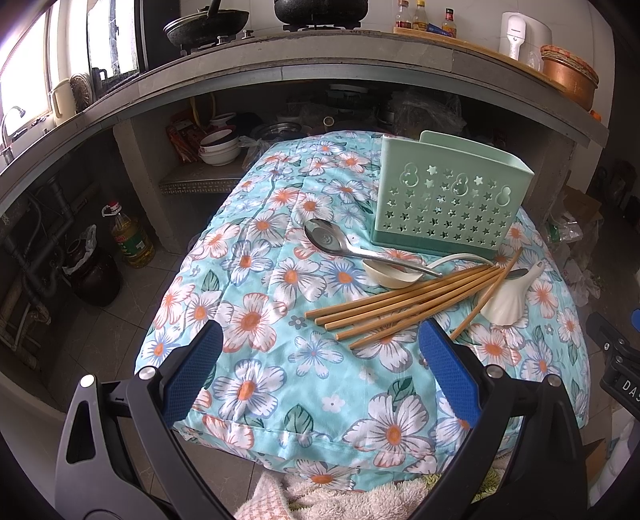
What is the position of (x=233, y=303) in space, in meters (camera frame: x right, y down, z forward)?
(-0.096, 0.053, 0.252)

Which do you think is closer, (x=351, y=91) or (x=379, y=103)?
(x=351, y=91)

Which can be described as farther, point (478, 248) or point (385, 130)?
point (385, 130)

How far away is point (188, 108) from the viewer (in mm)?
828

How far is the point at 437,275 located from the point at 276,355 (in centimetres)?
19.0

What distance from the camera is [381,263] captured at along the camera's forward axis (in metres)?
0.27

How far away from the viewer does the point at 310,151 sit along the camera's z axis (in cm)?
49.8

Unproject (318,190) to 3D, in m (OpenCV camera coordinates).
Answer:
(-0.005, -0.102, 0.384)

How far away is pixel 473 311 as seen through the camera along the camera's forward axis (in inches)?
9.01

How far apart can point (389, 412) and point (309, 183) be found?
1.150ft

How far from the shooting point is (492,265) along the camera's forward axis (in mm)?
270

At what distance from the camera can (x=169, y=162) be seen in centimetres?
81.8

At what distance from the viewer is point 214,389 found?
0.19 meters

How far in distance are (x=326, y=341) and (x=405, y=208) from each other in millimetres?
174

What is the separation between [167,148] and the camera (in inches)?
30.95

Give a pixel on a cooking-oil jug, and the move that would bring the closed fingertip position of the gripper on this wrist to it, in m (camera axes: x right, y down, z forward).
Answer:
[132, 236], offset (-0.864, -0.118, 0.750)

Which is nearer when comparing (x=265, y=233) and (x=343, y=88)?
(x=265, y=233)

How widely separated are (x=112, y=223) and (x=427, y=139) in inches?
47.63
